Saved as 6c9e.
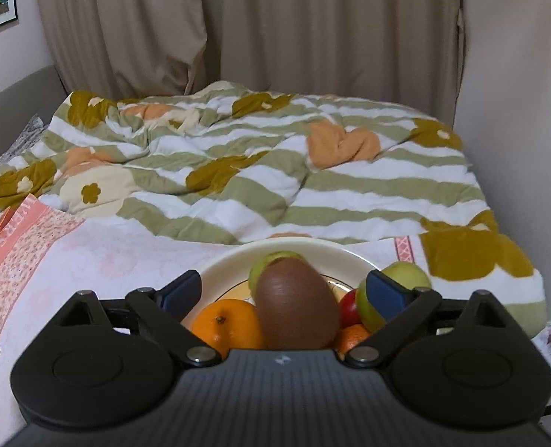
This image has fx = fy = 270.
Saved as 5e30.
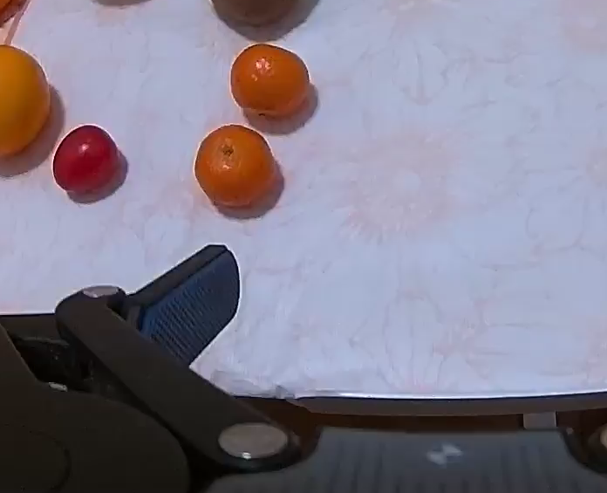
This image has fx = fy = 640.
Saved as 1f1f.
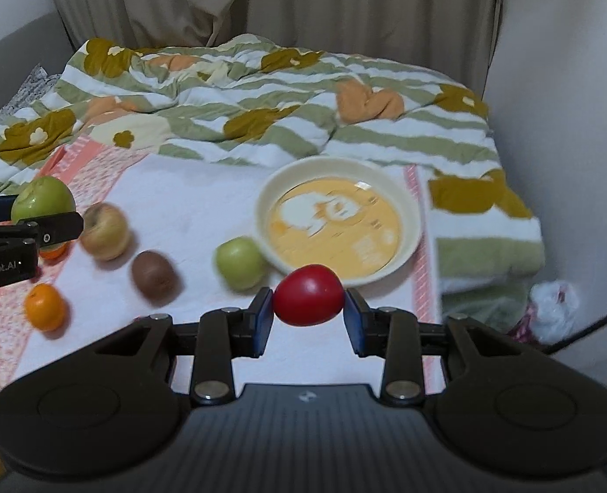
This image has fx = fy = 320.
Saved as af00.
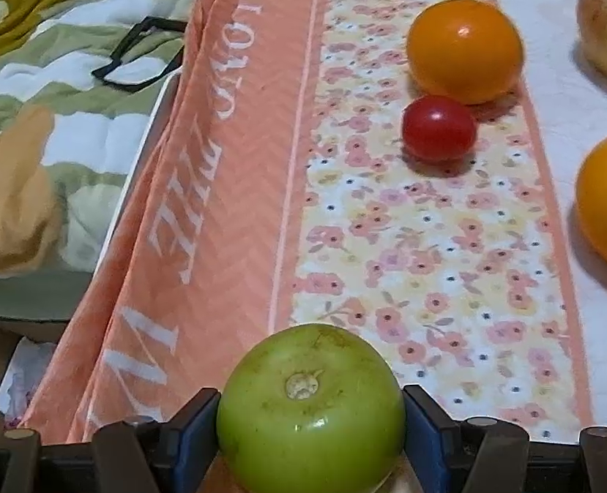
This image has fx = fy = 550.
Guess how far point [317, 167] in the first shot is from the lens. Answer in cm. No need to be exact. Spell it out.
Seventy centimetres.
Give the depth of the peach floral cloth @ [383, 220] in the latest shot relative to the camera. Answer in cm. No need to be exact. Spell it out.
Twenty-two centimetres.
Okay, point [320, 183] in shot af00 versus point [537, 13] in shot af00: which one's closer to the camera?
Point [320, 183] in shot af00.
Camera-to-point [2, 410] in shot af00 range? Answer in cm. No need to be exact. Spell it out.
Seventy-three centimetres.
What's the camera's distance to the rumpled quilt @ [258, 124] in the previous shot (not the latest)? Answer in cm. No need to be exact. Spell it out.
Eighty-two centimetres.
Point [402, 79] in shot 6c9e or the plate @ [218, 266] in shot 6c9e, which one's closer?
The plate @ [218, 266] in shot 6c9e.
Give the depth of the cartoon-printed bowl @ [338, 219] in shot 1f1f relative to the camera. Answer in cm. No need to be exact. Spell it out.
Forty-one centimetres.
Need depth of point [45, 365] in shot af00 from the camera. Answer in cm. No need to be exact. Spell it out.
Seventy-six centimetres.
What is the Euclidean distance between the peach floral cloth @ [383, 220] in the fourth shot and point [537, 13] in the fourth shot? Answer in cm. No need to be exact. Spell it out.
Nineteen centimetres.
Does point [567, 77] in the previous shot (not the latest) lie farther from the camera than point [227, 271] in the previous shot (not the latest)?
Yes.
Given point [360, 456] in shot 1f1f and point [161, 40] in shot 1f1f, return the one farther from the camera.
Point [161, 40] in shot 1f1f.
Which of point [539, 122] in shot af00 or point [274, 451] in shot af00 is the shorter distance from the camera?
Point [274, 451] in shot af00.
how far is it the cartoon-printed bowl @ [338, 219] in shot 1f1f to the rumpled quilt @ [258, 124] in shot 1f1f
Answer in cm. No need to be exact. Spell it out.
Fifty-three centimetres.
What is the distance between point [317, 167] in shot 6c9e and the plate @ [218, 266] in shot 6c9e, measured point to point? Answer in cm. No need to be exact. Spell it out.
Fifty-two centimetres.
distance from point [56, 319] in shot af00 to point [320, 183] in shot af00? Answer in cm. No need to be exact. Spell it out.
Fifty-four centimetres.
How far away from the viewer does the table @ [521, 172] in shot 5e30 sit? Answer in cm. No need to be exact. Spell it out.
Twenty-nine centimetres.
